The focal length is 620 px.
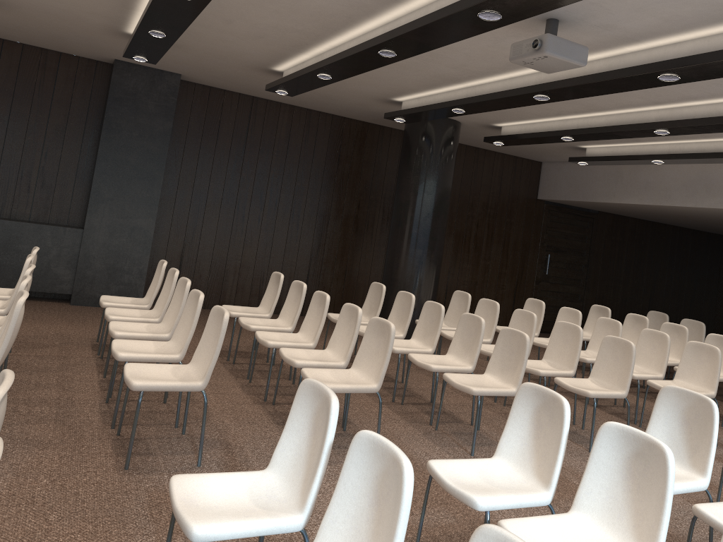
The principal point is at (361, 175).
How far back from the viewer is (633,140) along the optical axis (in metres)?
8.10

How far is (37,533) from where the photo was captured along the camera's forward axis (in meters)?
2.75

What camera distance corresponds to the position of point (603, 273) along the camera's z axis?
1222cm

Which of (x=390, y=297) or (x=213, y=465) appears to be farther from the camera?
(x=390, y=297)

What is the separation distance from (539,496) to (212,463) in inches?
77.7

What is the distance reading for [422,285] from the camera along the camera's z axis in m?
8.35

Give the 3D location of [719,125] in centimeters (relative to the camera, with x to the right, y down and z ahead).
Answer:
(324, -45, 560)

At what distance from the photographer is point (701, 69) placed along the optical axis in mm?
4127

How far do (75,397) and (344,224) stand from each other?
5.63 meters

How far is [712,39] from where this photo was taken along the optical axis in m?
4.11

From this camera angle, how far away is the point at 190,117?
8.73 metres

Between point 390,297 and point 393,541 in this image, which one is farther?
point 390,297

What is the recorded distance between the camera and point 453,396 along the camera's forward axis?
20.1ft

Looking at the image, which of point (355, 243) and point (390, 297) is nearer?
point (390, 297)

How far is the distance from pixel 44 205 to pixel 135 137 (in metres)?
1.44

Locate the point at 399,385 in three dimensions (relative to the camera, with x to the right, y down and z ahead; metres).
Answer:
(0.38, 2.12, 6.24)

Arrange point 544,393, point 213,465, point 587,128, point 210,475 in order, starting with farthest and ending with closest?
point 587,128
point 213,465
point 544,393
point 210,475

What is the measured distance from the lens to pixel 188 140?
8713mm

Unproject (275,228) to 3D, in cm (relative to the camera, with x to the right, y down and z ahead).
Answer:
(-130, 79, 927)

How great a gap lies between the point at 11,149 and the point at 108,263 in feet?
6.10

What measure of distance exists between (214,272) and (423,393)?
3.97 metres

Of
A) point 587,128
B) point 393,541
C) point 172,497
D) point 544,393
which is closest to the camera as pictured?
point 393,541

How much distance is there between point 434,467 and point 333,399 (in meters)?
0.90
